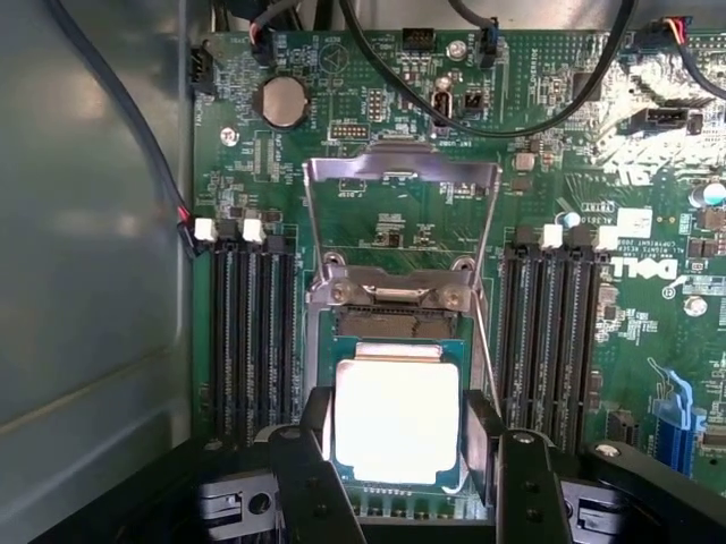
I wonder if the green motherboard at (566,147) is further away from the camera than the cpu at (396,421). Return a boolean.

true

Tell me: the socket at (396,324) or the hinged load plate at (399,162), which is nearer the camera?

The hinged load plate.

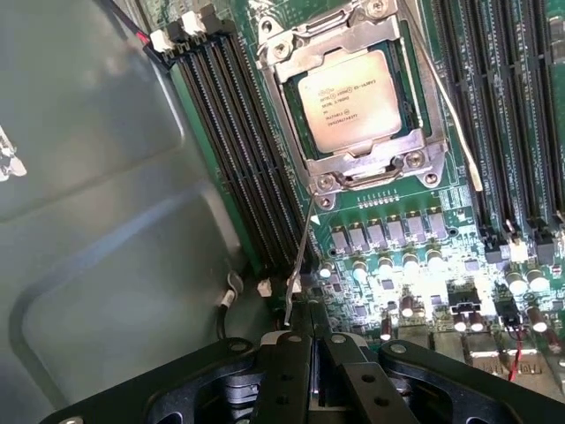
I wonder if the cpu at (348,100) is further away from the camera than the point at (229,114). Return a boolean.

false

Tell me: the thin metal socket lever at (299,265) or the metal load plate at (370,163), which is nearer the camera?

The metal load plate.

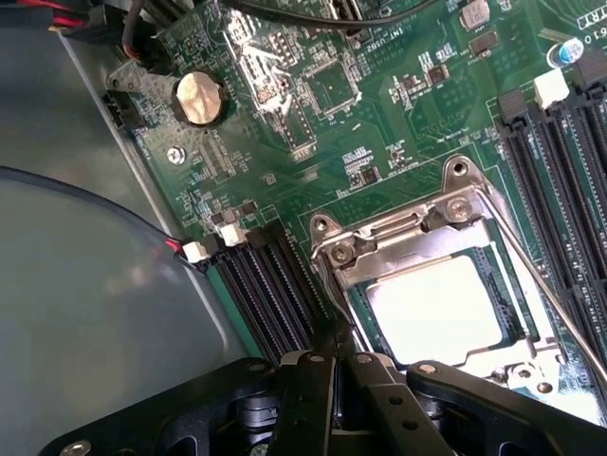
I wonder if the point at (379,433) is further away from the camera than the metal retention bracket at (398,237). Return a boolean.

false

